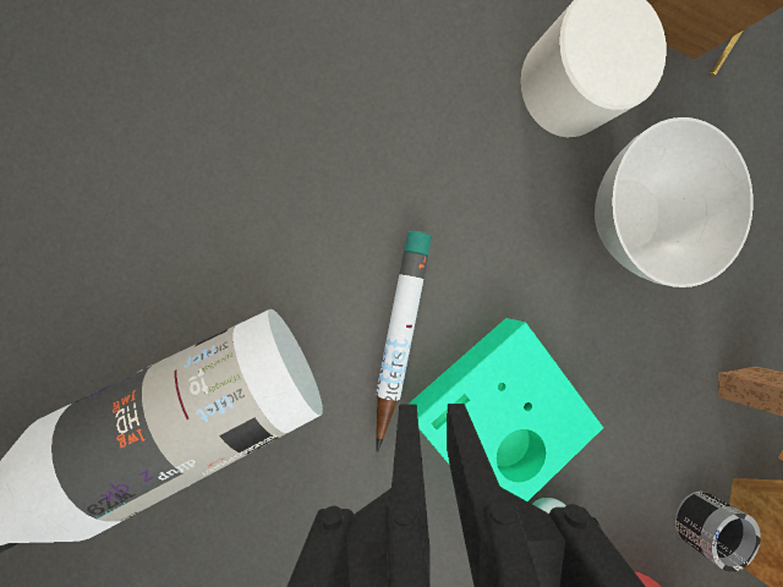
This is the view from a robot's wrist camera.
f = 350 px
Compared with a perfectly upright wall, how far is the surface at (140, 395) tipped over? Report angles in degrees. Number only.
46
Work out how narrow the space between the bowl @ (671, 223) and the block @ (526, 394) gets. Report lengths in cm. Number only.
6
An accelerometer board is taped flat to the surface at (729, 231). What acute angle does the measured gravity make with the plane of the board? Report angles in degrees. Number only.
17
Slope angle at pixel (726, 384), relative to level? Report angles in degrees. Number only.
90
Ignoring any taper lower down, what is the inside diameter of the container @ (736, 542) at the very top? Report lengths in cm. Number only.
3
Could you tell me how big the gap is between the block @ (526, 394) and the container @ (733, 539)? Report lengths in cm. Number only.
10
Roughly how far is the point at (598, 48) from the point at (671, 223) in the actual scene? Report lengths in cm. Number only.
11
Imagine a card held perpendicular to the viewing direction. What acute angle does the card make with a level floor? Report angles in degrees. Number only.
11
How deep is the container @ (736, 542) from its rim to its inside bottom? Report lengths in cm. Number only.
2
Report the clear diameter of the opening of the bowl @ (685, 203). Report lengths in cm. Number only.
8
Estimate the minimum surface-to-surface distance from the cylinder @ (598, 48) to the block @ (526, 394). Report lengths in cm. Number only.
11
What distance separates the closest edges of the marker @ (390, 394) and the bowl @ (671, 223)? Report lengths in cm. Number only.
9
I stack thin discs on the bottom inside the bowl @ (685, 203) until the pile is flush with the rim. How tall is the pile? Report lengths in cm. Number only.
3
